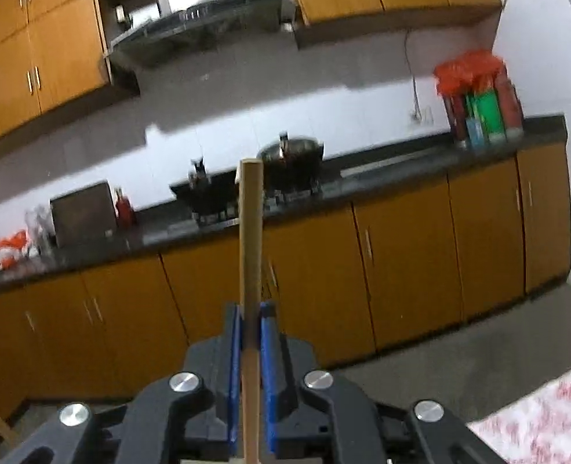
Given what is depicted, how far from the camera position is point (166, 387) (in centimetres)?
7.3

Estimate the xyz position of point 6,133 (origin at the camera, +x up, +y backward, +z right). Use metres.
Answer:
(0.506, -1.354, -1.406)

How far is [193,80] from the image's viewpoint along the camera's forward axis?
1.706m

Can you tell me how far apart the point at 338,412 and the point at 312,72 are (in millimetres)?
1872

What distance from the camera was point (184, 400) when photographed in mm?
71

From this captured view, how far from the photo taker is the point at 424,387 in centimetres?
120.4

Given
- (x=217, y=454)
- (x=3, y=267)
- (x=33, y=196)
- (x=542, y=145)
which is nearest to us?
(x=217, y=454)

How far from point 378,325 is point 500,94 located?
52.53 inches

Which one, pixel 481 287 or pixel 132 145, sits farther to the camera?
pixel 132 145

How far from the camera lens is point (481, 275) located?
1.390m

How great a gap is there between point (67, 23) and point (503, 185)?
211.7 cm

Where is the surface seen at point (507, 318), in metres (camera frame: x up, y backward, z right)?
(-0.406, -1.413, 1.058)

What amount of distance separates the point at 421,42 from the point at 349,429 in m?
2.119

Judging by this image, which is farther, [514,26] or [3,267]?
[3,267]

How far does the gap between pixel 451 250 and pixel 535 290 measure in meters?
0.665

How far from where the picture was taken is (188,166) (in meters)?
1.789

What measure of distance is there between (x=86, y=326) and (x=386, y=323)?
51.05 inches

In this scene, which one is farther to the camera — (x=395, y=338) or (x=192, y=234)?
(x=395, y=338)

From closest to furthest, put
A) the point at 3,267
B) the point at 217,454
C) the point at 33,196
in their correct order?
the point at 217,454
the point at 3,267
the point at 33,196

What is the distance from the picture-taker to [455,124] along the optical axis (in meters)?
1.681

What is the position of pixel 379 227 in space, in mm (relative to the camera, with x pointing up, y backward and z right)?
(16, -1321, 359)

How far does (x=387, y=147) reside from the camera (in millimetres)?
1799

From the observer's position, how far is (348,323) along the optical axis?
141.4cm
